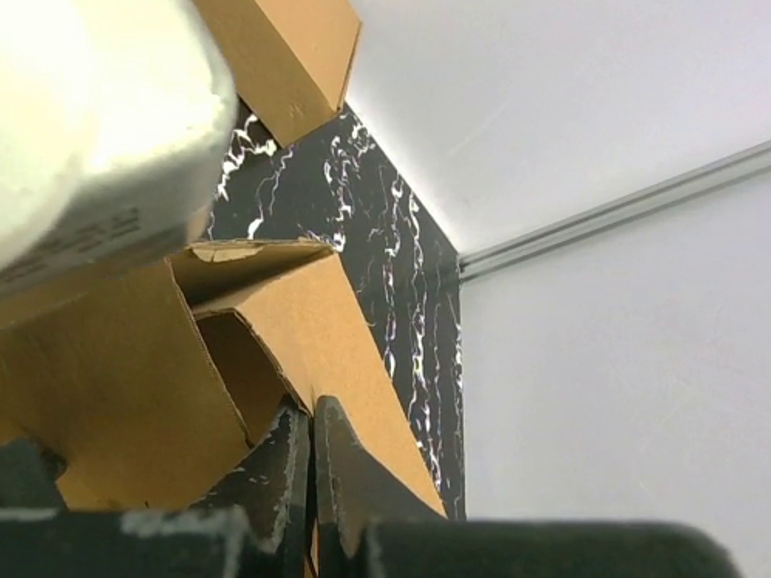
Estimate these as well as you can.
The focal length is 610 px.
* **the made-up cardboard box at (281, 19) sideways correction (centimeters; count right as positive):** -2.3
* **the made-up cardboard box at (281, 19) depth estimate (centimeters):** 46.2
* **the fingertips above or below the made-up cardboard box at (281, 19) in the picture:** below
